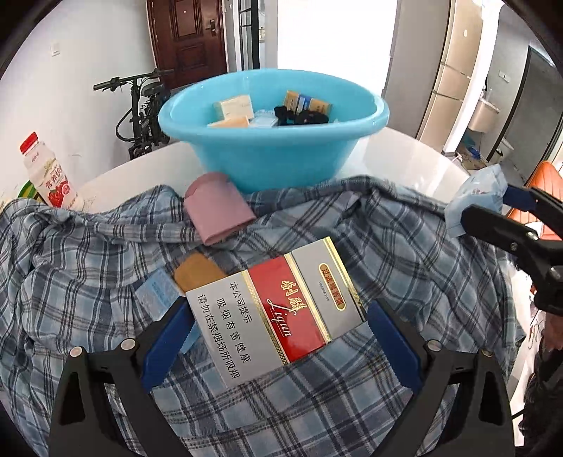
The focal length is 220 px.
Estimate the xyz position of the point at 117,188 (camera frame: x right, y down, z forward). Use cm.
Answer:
(-30.0, -9.0, 30.5)

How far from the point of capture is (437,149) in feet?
4.905

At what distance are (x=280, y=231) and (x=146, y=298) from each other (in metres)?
0.155

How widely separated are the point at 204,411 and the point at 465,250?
1.151 ft

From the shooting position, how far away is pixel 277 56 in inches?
40.44

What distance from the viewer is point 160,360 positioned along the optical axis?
6.7 cm

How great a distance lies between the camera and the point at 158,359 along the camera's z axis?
0.067 metres

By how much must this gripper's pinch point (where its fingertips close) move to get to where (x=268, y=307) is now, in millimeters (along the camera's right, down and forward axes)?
(-6, 0, -26)

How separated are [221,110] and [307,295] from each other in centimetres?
31.2

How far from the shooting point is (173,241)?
223 millimetres

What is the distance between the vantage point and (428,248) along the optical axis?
0.718 feet

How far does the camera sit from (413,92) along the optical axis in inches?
44.19

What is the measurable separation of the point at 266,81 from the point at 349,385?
47.1 cm

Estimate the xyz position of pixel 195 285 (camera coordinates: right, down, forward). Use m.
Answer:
(-0.082, 0.046, 0.192)

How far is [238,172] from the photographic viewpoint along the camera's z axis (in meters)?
0.230

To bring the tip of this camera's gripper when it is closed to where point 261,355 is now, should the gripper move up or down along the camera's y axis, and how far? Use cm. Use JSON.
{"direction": "down", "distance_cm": 2.3}

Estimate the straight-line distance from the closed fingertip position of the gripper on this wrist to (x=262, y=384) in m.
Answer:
0.095

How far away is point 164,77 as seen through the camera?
2.533 metres

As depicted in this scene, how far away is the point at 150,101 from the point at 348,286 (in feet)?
5.846

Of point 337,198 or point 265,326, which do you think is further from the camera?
point 337,198

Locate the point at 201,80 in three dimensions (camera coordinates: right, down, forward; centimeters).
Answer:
(-142.7, -279.1, 289.4)

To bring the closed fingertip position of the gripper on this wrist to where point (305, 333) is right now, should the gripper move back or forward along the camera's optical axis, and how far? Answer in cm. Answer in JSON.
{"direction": "back", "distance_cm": 2.9}

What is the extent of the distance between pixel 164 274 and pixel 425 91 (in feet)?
5.855

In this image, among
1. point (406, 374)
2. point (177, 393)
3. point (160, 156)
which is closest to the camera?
point (406, 374)

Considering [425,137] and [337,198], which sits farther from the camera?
[425,137]

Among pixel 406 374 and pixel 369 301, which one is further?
pixel 369 301

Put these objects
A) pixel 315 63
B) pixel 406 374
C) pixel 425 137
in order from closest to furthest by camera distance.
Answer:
pixel 406 374
pixel 315 63
pixel 425 137
